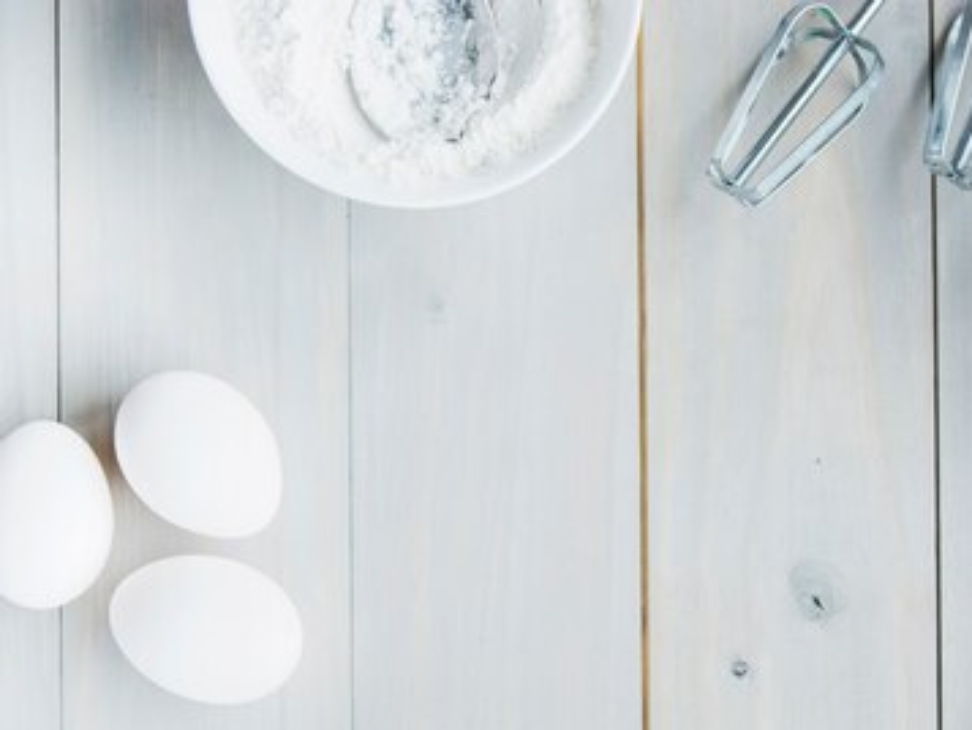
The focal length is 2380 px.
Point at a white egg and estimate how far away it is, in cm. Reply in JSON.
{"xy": [208, 627], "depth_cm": 68.7}
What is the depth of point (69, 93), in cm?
72.4
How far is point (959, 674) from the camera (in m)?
0.738
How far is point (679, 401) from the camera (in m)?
0.734
